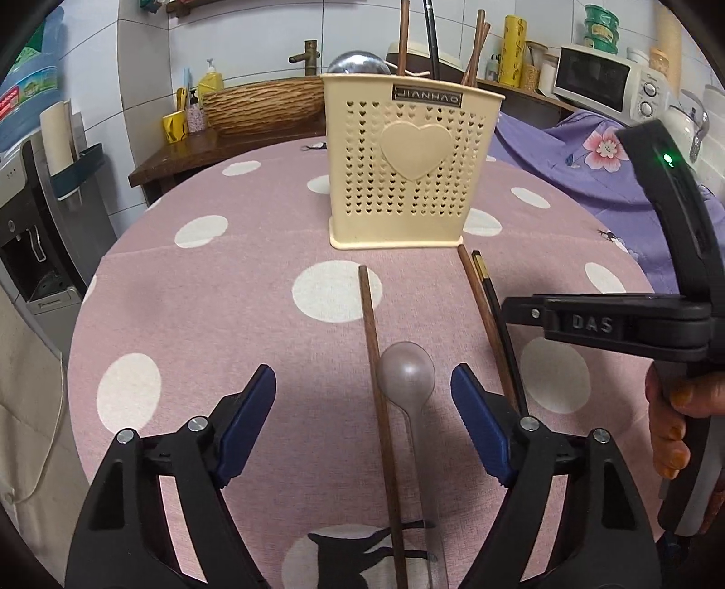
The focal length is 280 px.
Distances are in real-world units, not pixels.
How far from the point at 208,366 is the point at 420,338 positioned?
0.489 ft

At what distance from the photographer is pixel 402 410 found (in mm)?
152

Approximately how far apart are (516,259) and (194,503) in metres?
0.306

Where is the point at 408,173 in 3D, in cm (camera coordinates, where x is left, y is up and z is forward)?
(-3.6, 9.5, 20.7)

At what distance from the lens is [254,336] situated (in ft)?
0.607

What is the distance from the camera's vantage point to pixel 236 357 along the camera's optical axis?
172mm

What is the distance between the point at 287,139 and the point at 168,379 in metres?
0.608

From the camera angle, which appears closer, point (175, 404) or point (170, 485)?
point (170, 485)

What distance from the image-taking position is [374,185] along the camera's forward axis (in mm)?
216

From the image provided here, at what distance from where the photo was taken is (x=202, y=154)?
54.1 centimetres

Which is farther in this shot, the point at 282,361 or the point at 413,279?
the point at 413,279

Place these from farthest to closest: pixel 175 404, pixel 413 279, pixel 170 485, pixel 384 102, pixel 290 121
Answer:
pixel 290 121 → pixel 413 279 → pixel 384 102 → pixel 175 404 → pixel 170 485

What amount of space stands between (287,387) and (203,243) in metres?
0.195

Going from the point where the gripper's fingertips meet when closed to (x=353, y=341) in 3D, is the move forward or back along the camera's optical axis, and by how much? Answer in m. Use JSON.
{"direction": "forward", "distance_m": 0.056}

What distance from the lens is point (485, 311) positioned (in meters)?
0.205

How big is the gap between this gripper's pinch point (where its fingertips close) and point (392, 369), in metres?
0.034

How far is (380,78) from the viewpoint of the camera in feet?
0.483

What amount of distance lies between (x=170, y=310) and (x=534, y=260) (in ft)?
1.178

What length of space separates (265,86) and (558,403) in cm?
75.9

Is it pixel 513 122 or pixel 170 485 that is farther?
pixel 513 122

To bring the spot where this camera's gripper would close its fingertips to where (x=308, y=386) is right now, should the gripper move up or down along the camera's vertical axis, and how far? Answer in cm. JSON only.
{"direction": "down", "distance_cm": 2.2}

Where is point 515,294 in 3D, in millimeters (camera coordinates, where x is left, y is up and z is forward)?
(-137, -2, 222)

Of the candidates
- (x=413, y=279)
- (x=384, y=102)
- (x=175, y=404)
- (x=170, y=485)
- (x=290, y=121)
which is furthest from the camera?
(x=290, y=121)

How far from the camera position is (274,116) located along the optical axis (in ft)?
1.880

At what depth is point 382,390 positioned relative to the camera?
0.520 ft

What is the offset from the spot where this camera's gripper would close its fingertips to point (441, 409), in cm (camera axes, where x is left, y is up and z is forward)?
(-4.7, -3.5, 2.2)

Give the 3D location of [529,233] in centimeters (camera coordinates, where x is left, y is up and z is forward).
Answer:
(-20.9, 7.4, 29.9)
